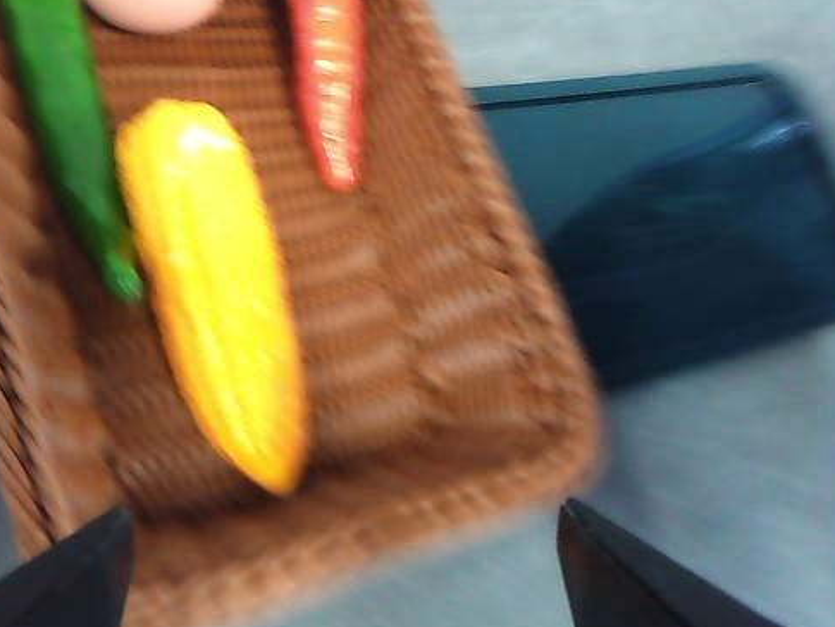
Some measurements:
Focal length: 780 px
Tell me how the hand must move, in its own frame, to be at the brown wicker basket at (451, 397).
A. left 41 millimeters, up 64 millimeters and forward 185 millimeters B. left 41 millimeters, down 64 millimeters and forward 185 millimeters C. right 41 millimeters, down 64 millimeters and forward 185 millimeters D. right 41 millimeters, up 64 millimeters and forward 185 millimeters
C
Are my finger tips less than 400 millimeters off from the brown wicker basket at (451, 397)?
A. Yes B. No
A
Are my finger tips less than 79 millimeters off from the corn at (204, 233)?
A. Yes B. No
B
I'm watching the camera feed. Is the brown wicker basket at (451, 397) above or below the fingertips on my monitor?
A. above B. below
A
